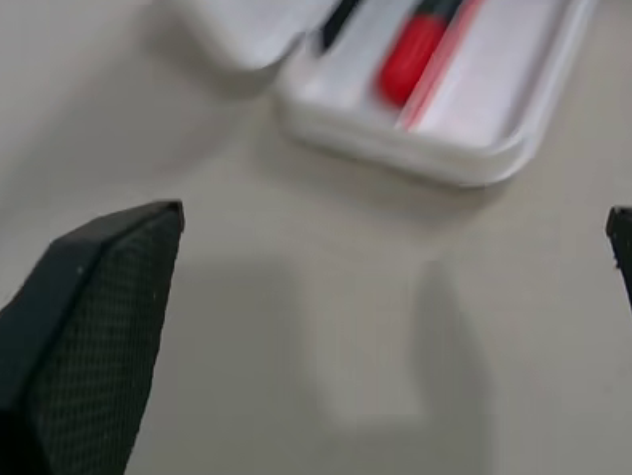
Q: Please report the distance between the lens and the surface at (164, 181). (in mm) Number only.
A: 219
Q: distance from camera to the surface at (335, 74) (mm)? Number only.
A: 232
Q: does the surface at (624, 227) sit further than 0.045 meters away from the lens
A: yep
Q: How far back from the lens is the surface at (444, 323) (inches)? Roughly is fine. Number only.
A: 7
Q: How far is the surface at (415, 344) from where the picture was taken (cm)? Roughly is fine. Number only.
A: 17
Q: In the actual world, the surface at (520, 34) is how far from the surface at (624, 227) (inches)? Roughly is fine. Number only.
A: 6
